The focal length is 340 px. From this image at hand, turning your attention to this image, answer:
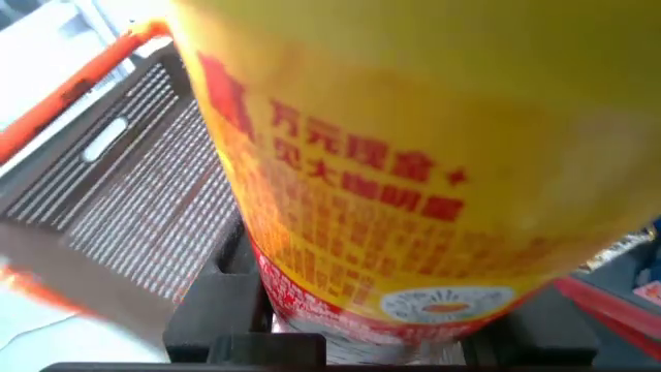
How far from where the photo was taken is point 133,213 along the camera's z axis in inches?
19.51

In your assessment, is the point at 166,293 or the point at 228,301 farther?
the point at 166,293

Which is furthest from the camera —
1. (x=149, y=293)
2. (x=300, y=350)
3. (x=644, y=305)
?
(x=644, y=305)

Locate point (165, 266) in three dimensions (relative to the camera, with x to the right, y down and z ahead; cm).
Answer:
(-22.6, 10.0, 46.6)

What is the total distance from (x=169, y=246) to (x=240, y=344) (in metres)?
0.462

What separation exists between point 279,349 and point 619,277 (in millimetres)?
841

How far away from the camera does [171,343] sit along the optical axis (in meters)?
0.067

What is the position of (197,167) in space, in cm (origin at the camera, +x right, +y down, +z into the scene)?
(-20.4, -3.8, 52.5)

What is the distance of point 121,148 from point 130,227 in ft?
0.434

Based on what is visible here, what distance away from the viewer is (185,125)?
552mm

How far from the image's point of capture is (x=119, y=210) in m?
0.496

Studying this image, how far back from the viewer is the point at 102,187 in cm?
50.6

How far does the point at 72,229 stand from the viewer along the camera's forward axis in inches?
19.03

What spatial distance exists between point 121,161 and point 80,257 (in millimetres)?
150

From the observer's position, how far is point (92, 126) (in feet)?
1.596

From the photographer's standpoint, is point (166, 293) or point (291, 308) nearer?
point (291, 308)

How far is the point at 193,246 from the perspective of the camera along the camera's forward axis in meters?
0.476
